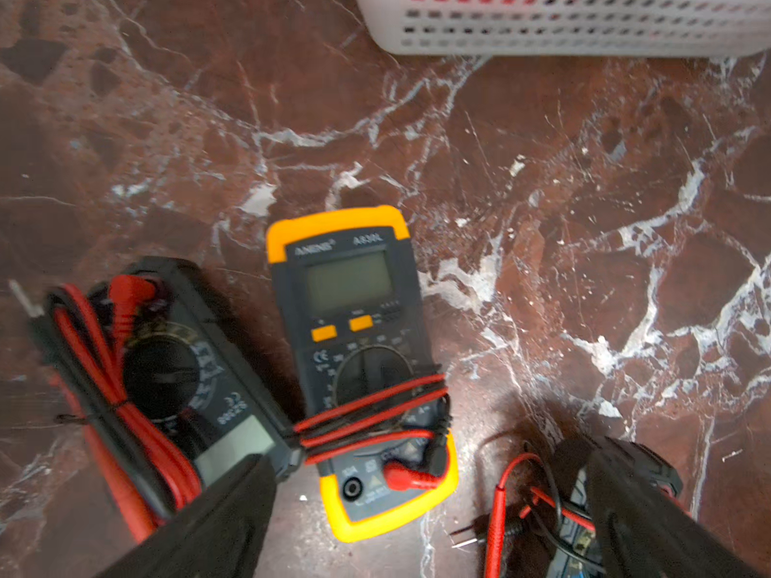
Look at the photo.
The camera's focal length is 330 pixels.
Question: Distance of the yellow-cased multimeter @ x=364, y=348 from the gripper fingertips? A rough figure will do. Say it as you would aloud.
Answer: seven centimetres

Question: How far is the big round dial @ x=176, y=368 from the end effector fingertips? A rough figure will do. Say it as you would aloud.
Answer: thirteen centimetres

